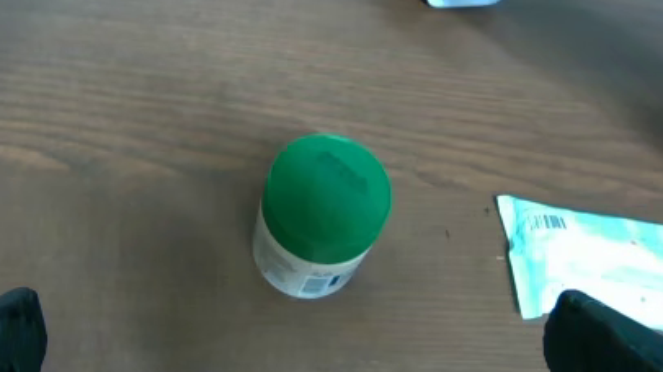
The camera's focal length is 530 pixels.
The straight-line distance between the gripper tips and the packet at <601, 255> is 12.4 inches.
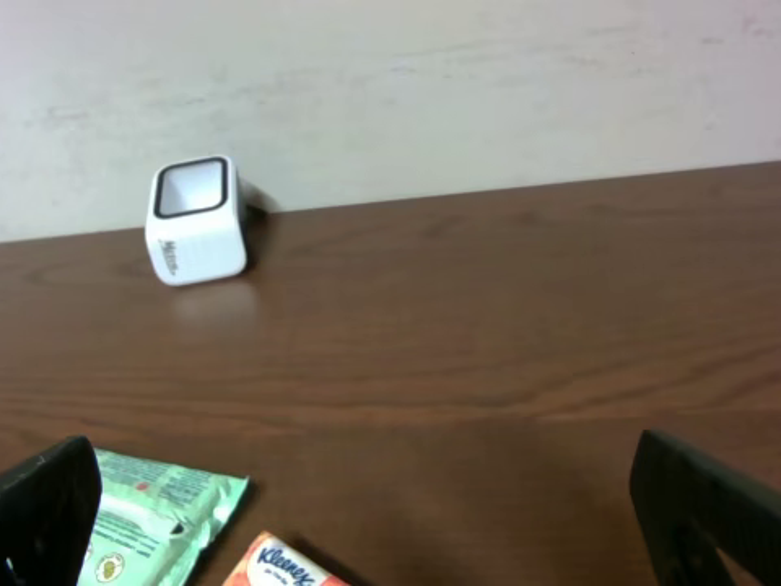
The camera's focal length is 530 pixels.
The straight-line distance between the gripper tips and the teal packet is 8.2 inches.
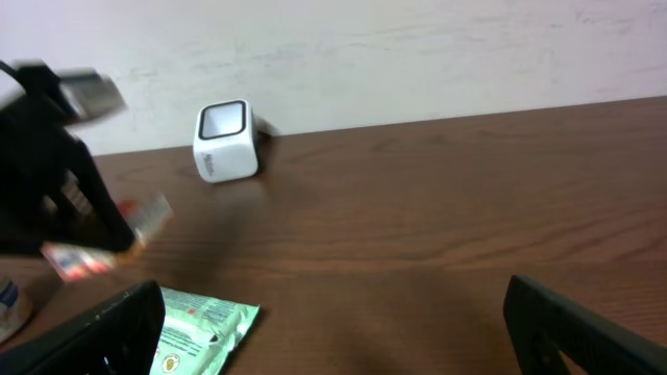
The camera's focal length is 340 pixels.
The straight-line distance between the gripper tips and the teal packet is 7.9 inches.
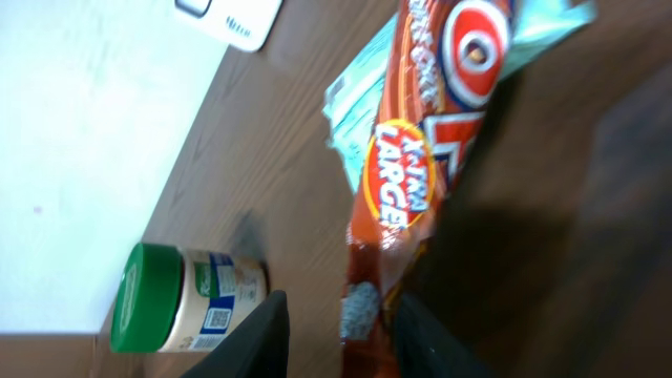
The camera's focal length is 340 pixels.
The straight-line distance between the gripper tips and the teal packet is 4.7 inches.
